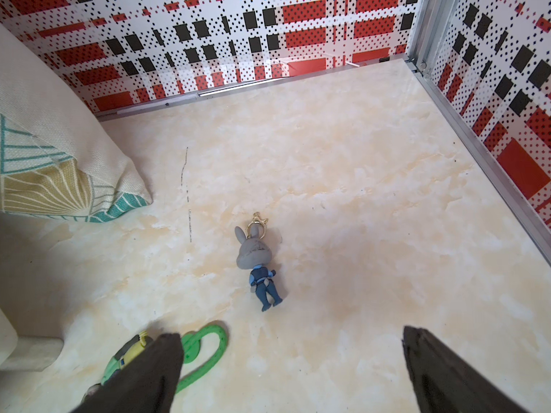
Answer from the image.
Query: How far do I shift left or right to line up with the rabbit keychain at (259, 261)? Use centimeters.
Result: 3.3 centimetres to the left
Query: distance left right from fingers to the green keychain at (192, 347)? Use centimeters.
Result: 9.1 centimetres to the left
Query: So how far away from us is the rabbit keychain at (259, 261) in this picture? Use centimeters.
Result: 23.7 centimetres
Query: Along the gripper's forward direction, how far do the fingertips have left to the green keychain at (192, 347)? Use centimeters.
Result: 8.2 centimetres
